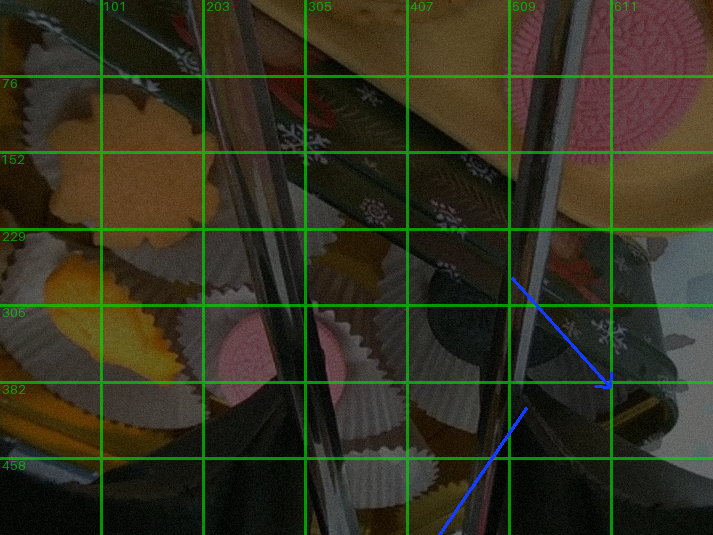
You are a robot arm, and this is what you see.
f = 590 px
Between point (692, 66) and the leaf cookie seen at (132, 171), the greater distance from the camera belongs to the leaf cookie seen at (132, 171).
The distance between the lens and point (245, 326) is 20.3 centimetres.
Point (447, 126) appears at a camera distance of 14.0 centimetres.
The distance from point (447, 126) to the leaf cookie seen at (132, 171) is 8.3 centimetres.
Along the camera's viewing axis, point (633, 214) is 15.0 centimetres out.
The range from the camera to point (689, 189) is 14.6 centimetres.
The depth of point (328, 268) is 15.9 centimetres.
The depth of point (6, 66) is 12.5 centimetres.
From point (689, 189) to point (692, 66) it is 3.6 centimetres.
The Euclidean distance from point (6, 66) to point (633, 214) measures 14.7 centimetres.
